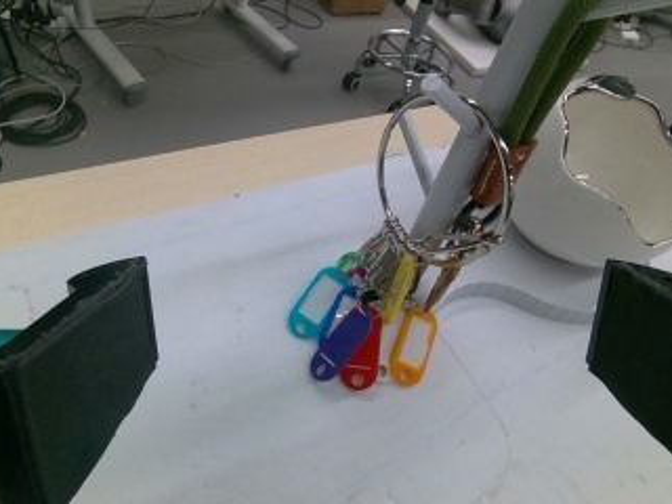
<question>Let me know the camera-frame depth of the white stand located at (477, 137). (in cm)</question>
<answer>roughly 20.3 cm</answer>
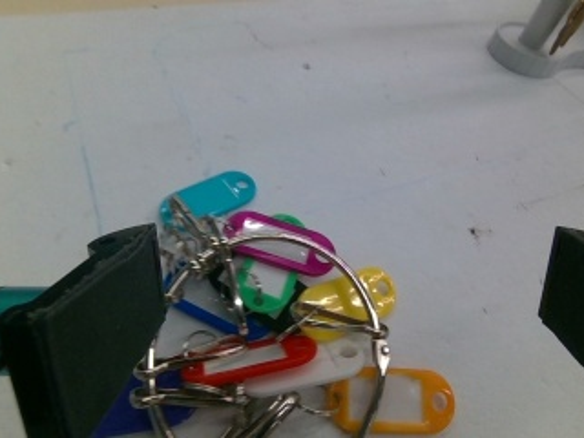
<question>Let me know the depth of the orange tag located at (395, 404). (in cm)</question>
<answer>roughly 14.6 cm</answer>
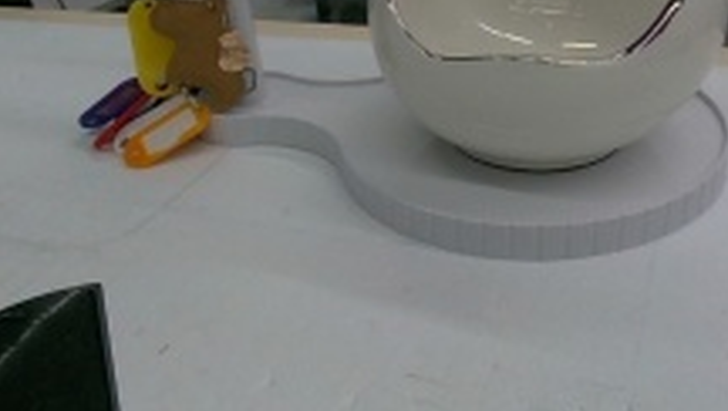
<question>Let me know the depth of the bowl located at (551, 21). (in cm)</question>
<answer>roughly 33.0 cm</answer>
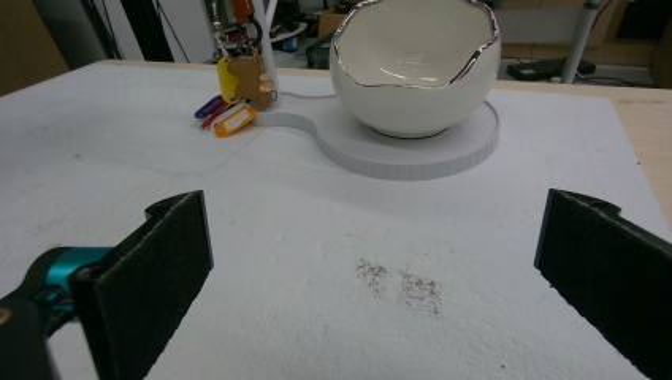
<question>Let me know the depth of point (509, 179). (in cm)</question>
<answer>roughly 26.0 cm</answer>
